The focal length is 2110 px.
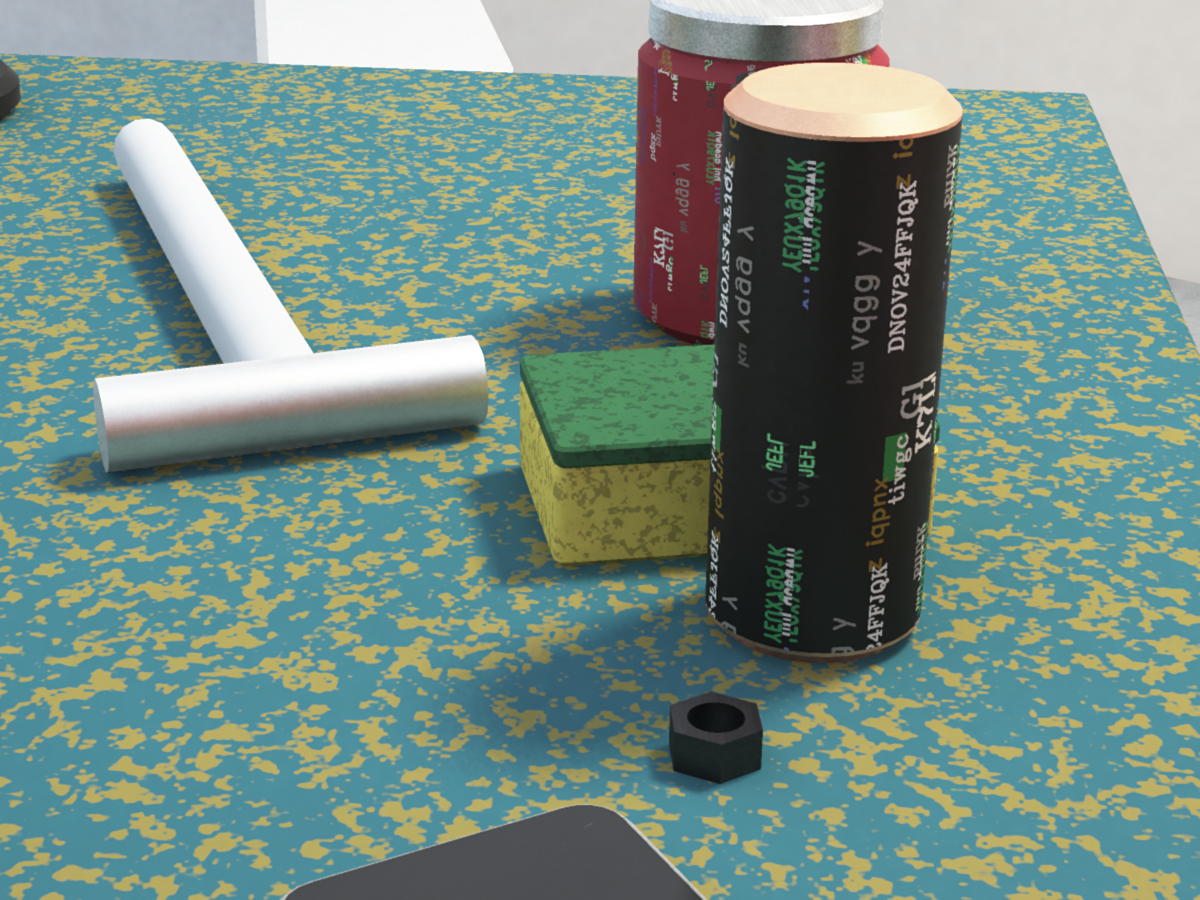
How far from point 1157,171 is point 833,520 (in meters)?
2.475

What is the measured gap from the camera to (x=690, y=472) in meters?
0.541

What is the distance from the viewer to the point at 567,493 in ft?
1.761

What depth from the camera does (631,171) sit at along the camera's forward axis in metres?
0.875

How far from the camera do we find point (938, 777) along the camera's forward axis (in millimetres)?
458

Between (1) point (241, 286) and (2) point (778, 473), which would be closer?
(2) point (778, 473)

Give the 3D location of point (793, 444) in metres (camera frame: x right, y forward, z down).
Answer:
(0.044, 0.477, -0.001)

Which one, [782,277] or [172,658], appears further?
[172,658]

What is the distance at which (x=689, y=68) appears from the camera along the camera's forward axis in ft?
2.150

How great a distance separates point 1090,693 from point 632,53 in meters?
2.863

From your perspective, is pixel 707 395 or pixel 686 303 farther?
pixel 686 303

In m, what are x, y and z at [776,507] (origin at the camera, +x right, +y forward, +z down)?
(0.041, 0.485, 0.013)

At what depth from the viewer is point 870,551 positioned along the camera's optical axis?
19.22 inches

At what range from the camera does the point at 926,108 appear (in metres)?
0.454

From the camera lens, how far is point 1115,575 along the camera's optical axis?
1.793 ft

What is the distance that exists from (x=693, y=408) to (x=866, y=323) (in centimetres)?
10.0

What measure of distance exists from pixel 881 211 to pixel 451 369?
7.57 inches

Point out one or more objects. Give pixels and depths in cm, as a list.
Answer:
- hammer [260,349]: 62.0 cm
- nut [715,737]: 45.3 cm
